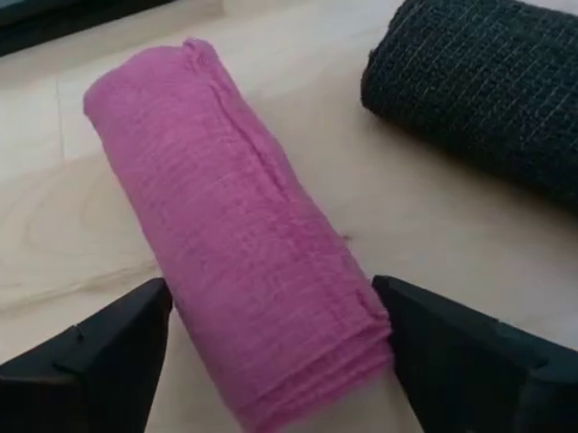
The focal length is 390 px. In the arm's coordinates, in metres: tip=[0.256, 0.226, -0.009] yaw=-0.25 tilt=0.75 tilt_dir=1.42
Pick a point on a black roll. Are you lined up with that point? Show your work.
Black roll: pixel (501, 98)
Spot straight below the gripper: (273, 288)
Gap right in the image ≈ 0.060 m
Gap up in the image ≈ 0.043 m
Image right, in the arm's axes = (cos(yaw), sin(yaw)) = (cos(-0.25), sin(-0.25)) = (0.969, -0.247)
Image up, in the arm's axes = (-sin(yaw), cos(yaw)) = (0.247, 0.969)
Move = gap right × image right + gap up × image up = 0.060 × (0.969, -0.247) + 0.043 × (0.247, 0.969) = (0.069, 0.027) m
Target = tip + move = (0.256, 0.226) + (0.069, 0.027) = (0.325, 0.253) m
Length of the move = √(0.069² + 0.027²) = 0.074 m
Lined up (within 0.02 m)? 0.074 ≥ 0.02, so no
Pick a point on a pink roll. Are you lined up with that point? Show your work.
Pink roll: pixel (235, 229)
Spot straight below the gripper: (273, 288)
Gap right in the image ≈ -0.008 m
Gap up in the image ≈ 0.008 m
Image right, in the arm's axes = (cos(yaw), sin(yaw)) = (cos(-0.25), sin(-0.25)) = (0.969, -0.247)
Image up, in the arm's axes = (-sin(yaw), cos(yaw)) = (0.247, 0.969)
Move = gap right × image right + gap up × image up = -0.008 × (0.969, -0.247) + 0.008 × (0.247, 0.969) = (-0.006, 0.010) m
Target = tip + move = (0.256, 0.226) + (-0.006, 0.010) = (0.250, 0.236) m
Length of the move = √((-0.006)² + 0.010²) = 0.012 m
Lined up (within 0.02 m)? 0.012 < 0.02, so yes
